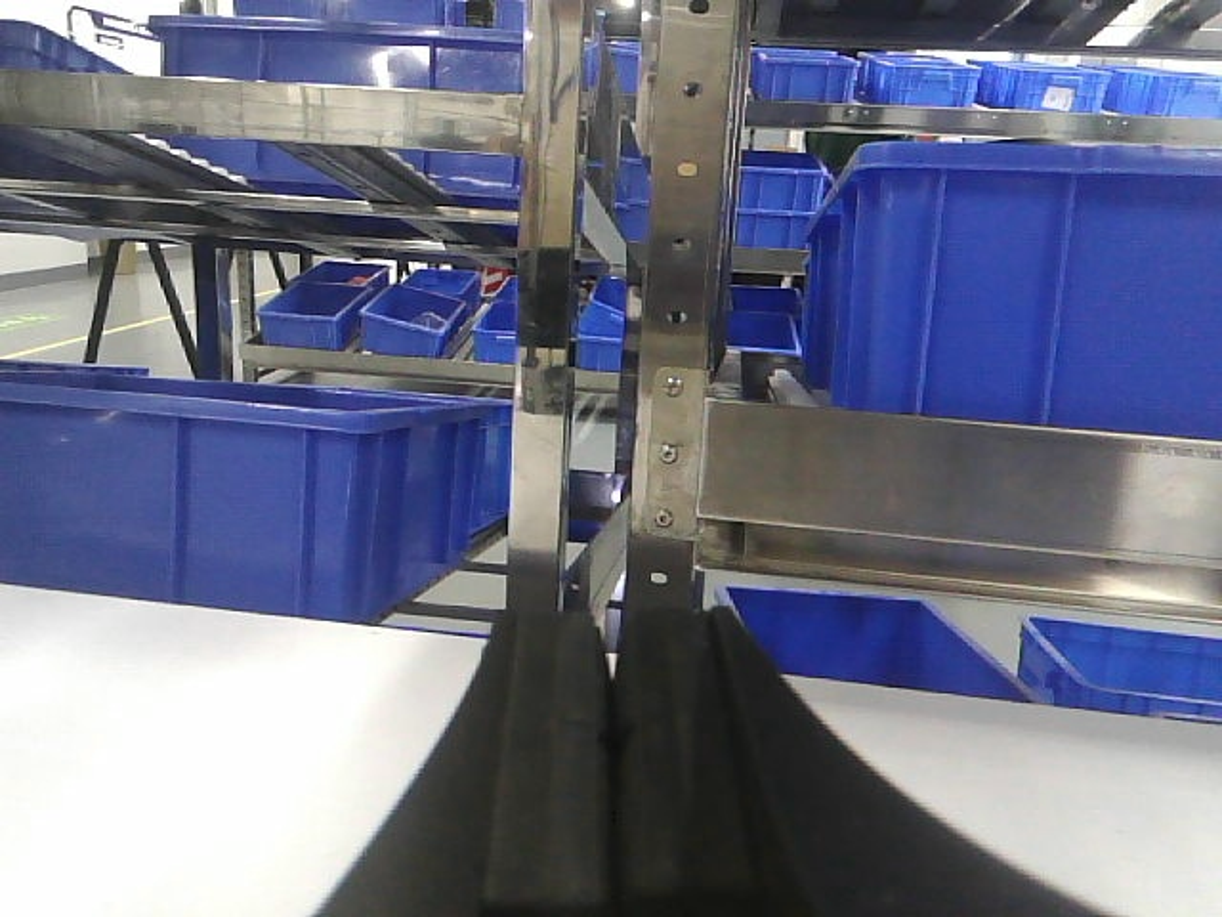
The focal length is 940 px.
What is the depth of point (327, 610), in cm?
70.7
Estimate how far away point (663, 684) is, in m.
0.097
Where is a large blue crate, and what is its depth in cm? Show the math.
Location: (1051, 314)
Edge pixels: (1012, 421), (1020, 144)
Size in the image = sqrt((1020 - 1012)^2 + (421 - 144)^2) = 277 px
Real size ≈ 14.8 cm
Depth = focal length * real size / size in the image = 940 * 14.8 / 277 = 50.2 cm
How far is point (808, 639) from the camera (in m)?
1.206
